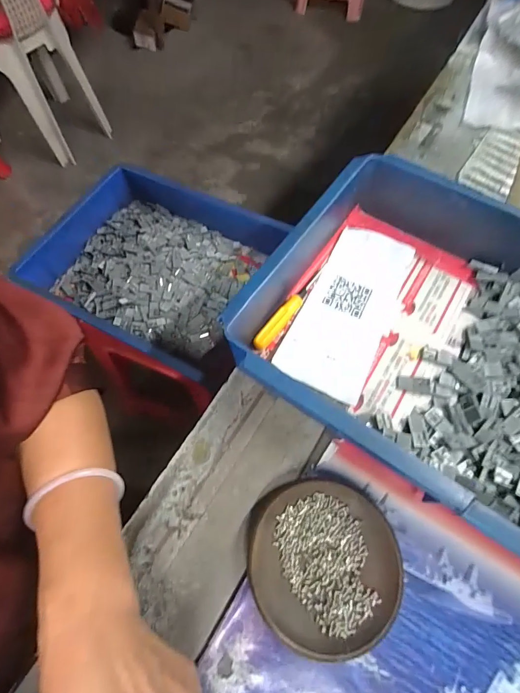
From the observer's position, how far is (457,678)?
263 millimetres

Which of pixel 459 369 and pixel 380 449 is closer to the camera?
pixel 380 449

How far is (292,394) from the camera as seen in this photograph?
0.268m

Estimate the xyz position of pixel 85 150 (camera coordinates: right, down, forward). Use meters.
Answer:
(-0.739, -0.832, 1.463)

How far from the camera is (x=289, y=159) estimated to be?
57.65 inches

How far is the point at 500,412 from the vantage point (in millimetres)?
320

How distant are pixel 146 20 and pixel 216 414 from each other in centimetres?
244.4

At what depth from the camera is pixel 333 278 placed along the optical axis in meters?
0.398

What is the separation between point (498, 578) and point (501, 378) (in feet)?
0.531

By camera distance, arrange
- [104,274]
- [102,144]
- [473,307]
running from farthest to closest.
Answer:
1. [102,144]
2. [104,274]
3. [473,307]

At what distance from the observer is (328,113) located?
1.522 metres

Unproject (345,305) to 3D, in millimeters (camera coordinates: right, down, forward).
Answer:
(91, -44, 385)

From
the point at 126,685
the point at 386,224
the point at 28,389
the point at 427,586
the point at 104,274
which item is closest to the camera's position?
the point at 126,685

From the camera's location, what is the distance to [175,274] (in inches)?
22.60

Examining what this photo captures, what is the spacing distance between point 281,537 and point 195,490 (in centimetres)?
8.0

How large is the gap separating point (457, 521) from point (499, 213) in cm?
29.6

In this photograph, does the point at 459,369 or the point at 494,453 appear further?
the point at 459,369

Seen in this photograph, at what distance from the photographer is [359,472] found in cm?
31.7

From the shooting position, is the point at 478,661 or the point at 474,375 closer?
the point at 478,661

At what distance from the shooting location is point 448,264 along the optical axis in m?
0.412

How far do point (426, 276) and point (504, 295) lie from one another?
77 mm

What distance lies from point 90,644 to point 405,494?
0.814 feet

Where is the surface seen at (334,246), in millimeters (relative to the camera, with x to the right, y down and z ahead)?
(85, -117, 412)
